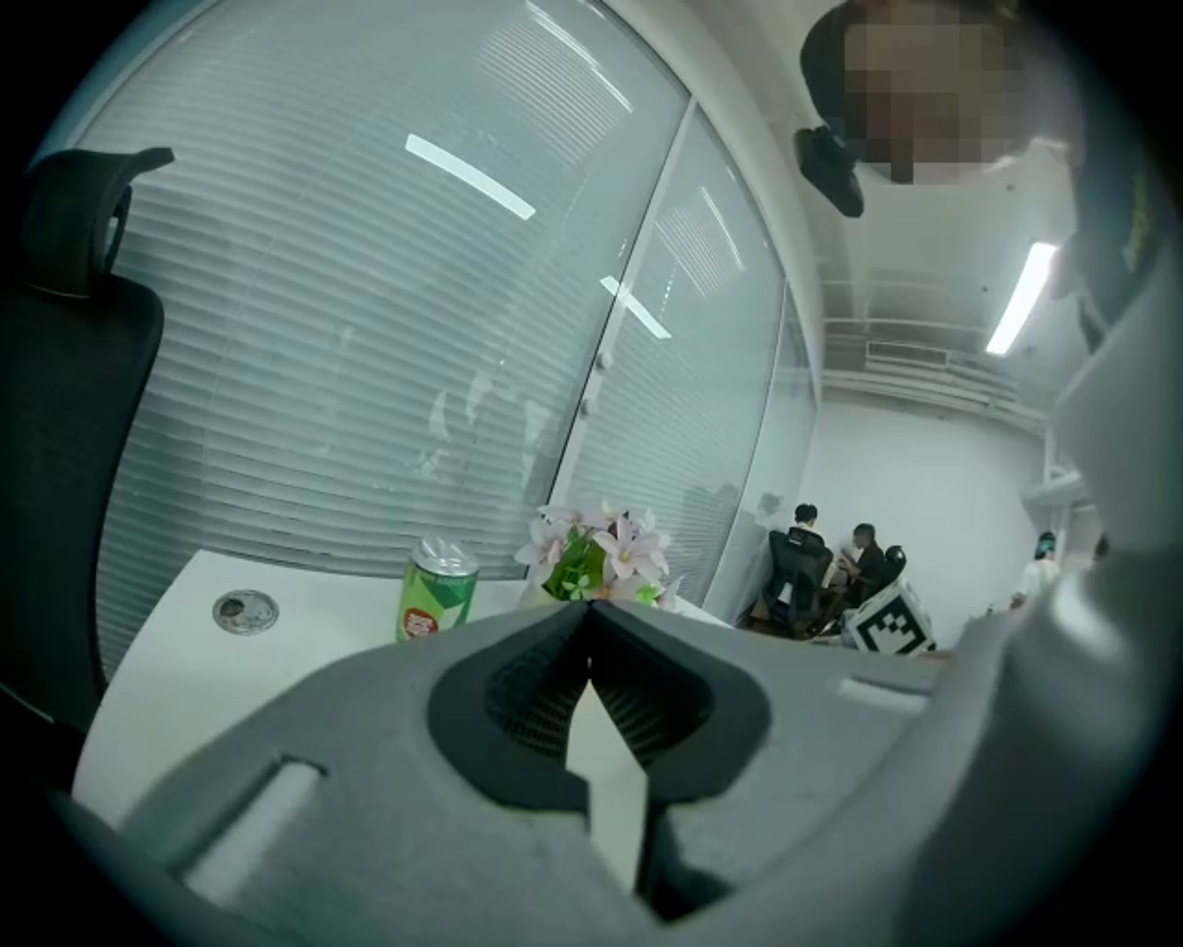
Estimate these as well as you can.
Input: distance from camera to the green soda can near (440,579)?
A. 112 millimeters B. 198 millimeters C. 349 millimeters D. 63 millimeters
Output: B.
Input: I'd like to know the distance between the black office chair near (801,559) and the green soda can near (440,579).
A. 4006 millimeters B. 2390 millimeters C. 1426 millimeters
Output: B.
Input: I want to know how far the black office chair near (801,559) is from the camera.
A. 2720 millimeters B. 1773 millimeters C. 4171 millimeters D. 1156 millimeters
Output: B.
